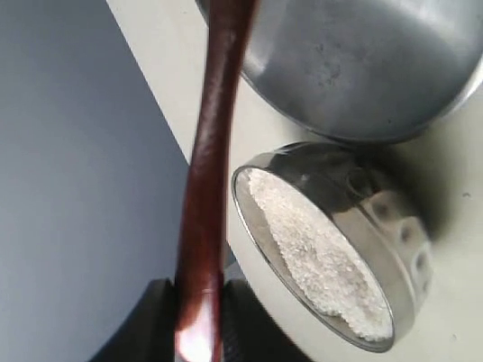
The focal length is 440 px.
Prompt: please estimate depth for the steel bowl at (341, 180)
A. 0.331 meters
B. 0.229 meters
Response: B. 0.229 meters

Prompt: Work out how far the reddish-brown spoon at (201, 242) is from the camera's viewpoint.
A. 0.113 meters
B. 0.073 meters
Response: A. 0.113 meters

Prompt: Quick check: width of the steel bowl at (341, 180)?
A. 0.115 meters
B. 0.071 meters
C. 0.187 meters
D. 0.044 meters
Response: A. 0.115 meters

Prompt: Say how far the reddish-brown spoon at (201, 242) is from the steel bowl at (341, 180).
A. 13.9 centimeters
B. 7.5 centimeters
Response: A. 13.9 centimeters

